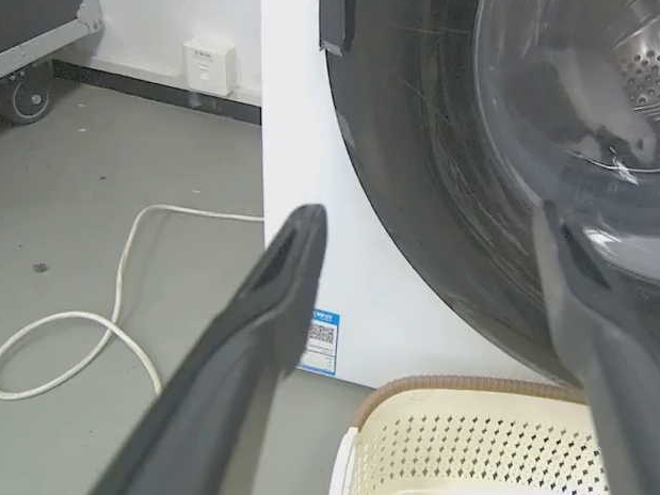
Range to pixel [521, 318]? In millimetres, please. 426
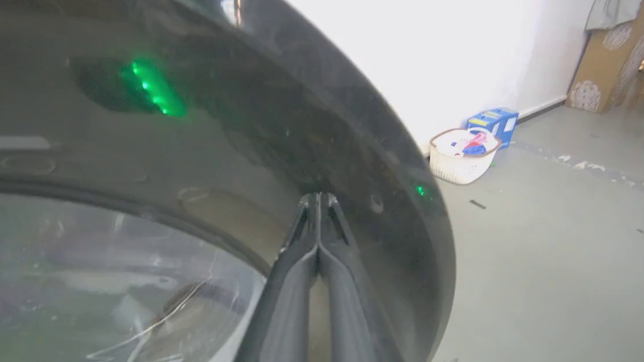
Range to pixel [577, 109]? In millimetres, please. 2086
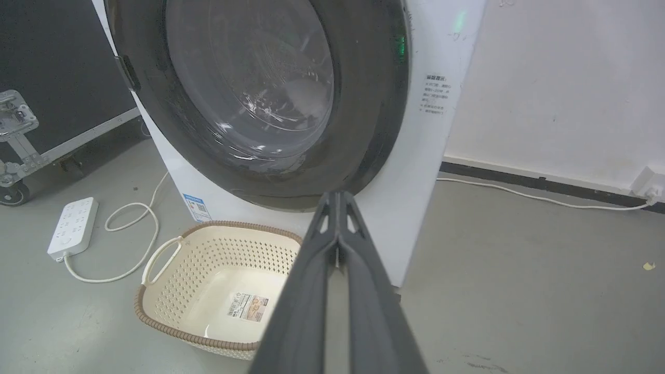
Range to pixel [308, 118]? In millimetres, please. 428
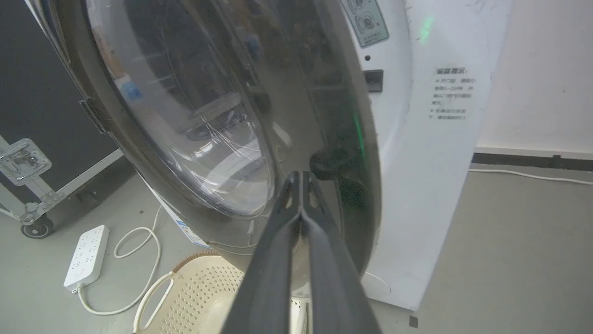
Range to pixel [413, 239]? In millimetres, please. 314
